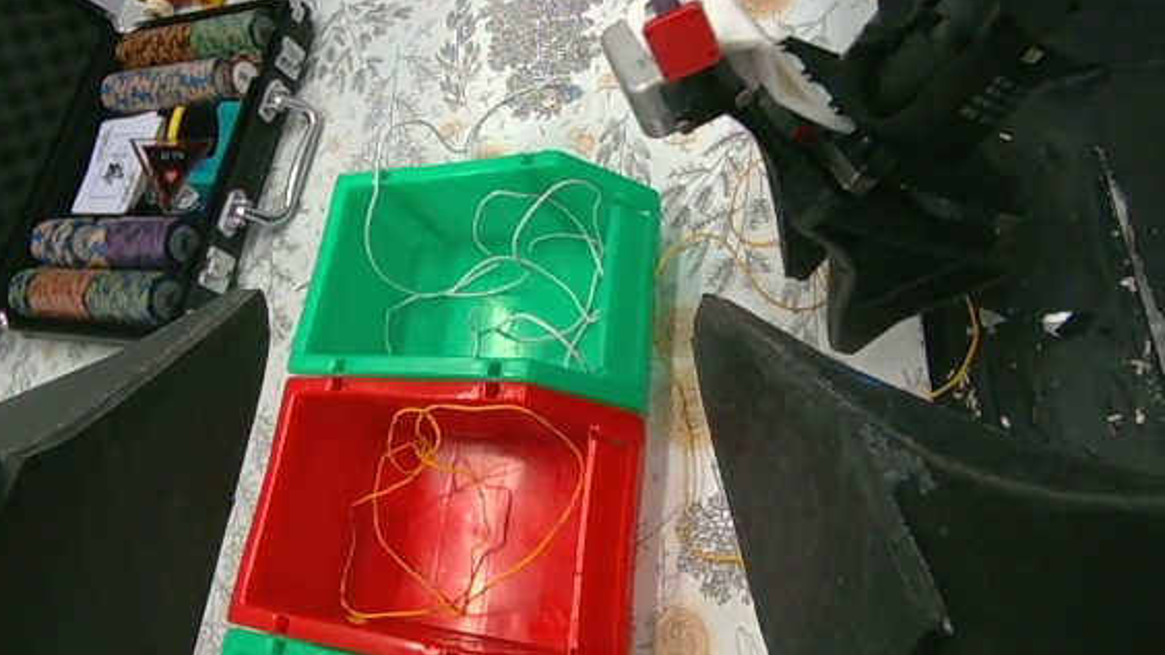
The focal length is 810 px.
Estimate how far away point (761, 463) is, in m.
0.113
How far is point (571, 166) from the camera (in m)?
0.416
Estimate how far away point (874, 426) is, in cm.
8.5
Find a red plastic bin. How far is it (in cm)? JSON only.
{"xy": [552, 631], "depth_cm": 38.7}
